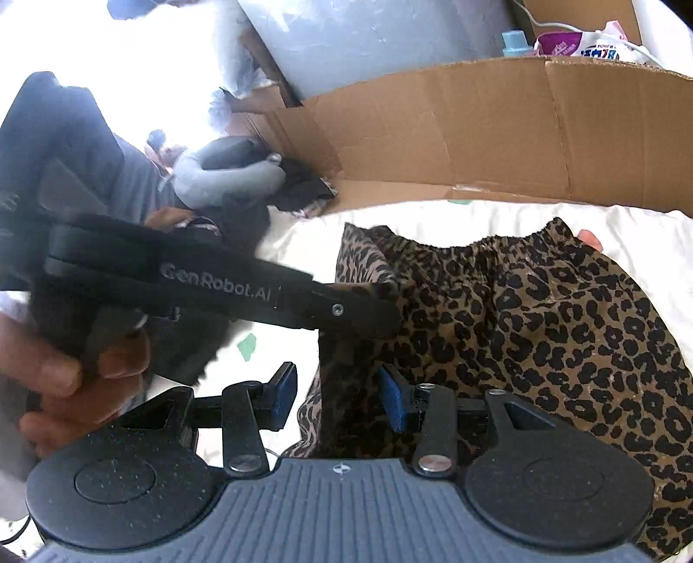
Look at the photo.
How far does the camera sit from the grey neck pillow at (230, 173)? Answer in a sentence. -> In camera coordinates, the grey neck pillow at (230, 173) has a depth of 0.655 meters.
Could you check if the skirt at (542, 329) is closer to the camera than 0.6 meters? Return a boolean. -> True
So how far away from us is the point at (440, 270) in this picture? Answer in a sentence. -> Measured from the camera, the point at (440, 270) is 0.377 meters away.
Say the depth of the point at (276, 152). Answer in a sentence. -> The range from the camera to the point at (276, 152) is 0.808 meters.
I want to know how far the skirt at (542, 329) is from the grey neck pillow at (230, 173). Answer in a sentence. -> The skirt at (542, 329) and the grey neck pillow at (230, 173) sit about 0.665 meters from each other.
